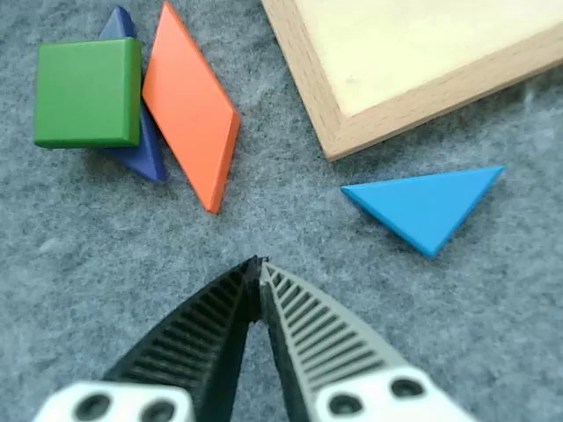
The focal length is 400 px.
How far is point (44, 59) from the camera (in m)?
0.131
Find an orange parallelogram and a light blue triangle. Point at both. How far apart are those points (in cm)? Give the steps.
Orange parallelogram: at (189, 105), depth ≈ 12.9 cm
Light blue triangle: at (427, 207), depth ≈ 11.2 cm
Offset in the image plane ≈ 7.8 cm
Depth offset = 12.9 − 11.2 = 1.7 cm
Straight-line distance = √(offset in the image plane² + depth offset²) = √(7.8² + 1.7²) = 8.0 cm
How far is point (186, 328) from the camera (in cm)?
9.3
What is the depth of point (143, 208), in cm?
13.9
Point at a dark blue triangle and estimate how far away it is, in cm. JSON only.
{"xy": [145, 157], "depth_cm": 13.2}
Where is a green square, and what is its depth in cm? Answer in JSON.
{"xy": [89, 92], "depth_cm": 12.7}
